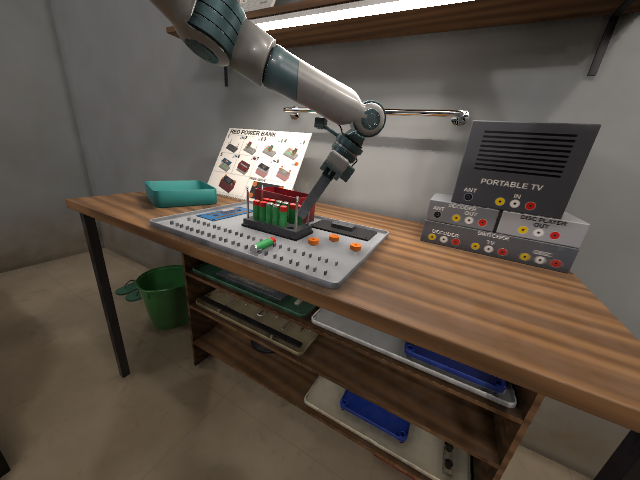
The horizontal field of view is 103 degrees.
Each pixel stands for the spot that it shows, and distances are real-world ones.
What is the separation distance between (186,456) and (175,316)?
675 mm

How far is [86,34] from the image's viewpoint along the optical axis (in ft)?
5.005

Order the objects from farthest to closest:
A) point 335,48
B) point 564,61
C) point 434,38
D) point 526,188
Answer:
1. point 335,48
2. point 434,38
3. point 564,61
4. point 526,188

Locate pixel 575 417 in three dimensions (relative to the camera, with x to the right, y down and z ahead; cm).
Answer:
(84.5, 58.7, 83.5)

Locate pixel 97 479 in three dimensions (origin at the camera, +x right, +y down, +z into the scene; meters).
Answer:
(-0.661, 0.712, 0.750)

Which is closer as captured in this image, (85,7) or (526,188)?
(526,188)

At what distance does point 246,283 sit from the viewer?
2.984ft

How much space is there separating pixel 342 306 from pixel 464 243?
434mm

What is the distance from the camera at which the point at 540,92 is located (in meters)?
0.671

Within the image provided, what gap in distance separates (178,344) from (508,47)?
1.697 meters

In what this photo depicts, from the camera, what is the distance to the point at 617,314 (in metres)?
0.716

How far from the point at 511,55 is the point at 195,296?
4.334ft

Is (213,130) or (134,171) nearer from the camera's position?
(213,130)

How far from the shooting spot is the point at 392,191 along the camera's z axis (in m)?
0.920

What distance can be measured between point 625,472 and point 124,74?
225.2 cm

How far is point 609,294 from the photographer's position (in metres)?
0.713

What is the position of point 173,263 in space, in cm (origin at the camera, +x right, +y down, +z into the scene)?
(-101.4, 16.3, 174.6)

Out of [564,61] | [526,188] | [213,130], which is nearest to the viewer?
[526,188]

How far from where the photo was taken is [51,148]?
177.7 centimetres

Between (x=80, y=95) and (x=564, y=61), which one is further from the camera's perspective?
(x=80, y=95)

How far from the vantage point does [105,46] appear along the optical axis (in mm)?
1471

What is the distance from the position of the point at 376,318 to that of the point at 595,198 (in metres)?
0.756

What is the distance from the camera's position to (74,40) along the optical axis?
5.249ft
